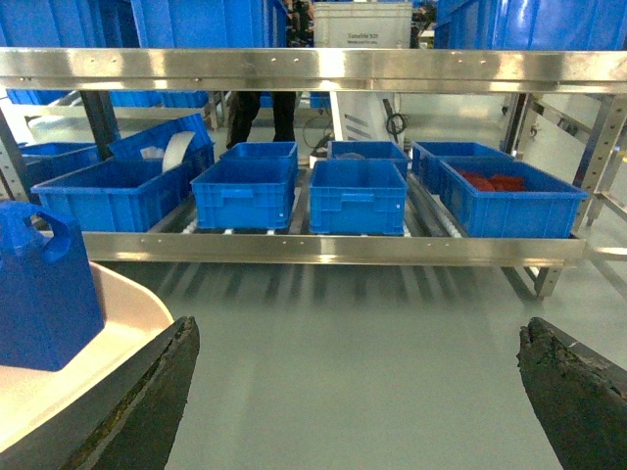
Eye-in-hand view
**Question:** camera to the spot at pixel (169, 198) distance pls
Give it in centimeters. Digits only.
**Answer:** 145.3

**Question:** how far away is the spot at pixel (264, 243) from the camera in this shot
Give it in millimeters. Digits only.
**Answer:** 1257

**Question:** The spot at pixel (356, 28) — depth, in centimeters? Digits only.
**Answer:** 152.3

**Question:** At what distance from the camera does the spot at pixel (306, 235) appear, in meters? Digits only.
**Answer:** 1.253

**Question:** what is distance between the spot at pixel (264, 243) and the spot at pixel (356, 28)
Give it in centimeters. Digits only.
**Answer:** 94.2

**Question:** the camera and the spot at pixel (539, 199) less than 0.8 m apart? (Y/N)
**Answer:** N

